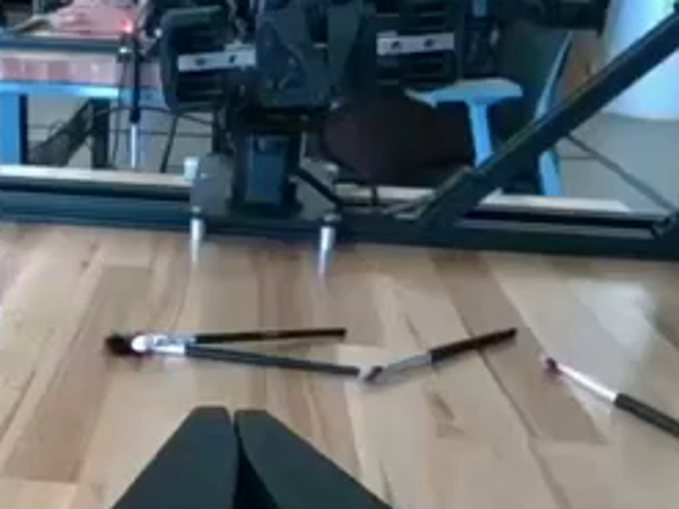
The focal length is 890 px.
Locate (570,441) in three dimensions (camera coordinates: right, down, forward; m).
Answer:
(0.115, 0.096, 0.480)

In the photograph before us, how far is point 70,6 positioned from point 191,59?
6.165ft

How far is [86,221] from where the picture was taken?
0.722 metres

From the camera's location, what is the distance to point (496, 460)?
17.81 inches

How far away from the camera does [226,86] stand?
0.568 m

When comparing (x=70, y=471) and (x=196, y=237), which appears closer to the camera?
(x=70, y=471)

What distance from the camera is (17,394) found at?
449mm

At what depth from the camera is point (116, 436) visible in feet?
1.395

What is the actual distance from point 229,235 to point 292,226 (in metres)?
0.052

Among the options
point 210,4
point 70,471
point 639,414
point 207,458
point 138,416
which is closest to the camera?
point 207,458

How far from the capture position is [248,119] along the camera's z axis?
71.0 centimetres

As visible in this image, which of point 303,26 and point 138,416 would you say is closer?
point 138,416

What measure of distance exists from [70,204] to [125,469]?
1.218 feet

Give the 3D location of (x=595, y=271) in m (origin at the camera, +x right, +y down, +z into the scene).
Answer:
(0.194, 0.014, 0.747)

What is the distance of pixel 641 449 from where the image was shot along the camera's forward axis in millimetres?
484

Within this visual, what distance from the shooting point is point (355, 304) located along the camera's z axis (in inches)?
24.76

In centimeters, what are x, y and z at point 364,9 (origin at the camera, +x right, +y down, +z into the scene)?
(1.2, -14.9, 56.6)

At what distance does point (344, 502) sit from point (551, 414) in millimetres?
447

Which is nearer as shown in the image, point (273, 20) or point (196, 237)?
point (273, 20)

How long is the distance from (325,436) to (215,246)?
0.946ft

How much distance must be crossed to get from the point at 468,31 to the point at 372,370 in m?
0.228

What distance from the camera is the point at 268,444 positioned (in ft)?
0.309

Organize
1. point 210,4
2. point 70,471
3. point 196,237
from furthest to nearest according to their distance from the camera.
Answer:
point 196,237 → point 210,4 → point 70,471
